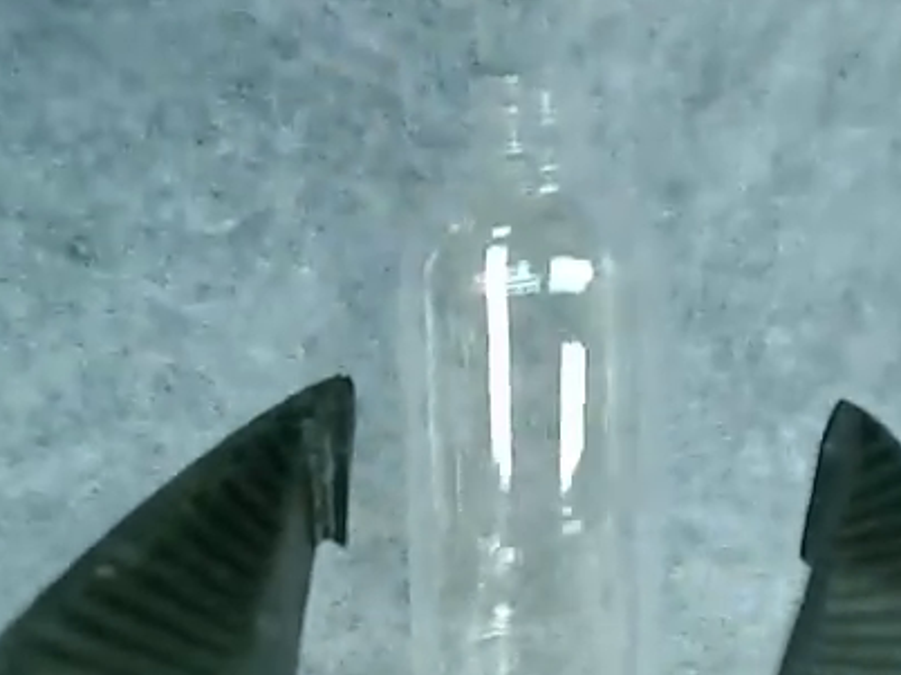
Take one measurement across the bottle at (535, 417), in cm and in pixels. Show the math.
Physical size ≈ 4.0 cm
Edge pixels: (406, 422), (628, 414)
Apparent size = √((628 − 406)² + (422 − 414)²) = 222 px
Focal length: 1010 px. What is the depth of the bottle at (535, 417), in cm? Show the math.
Distance = focal length × physical size ÷ apparent size = 1010 × 4.0 ÷ 222 = 18.2 cm
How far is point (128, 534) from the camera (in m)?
0.096
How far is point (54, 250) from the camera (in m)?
0.167
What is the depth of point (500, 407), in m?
0.178
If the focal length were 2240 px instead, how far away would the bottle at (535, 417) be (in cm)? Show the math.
Distance = focal length × physical size ÷ apparent size = 2240 × 4.0 ÷ 222 = 40.4 cm
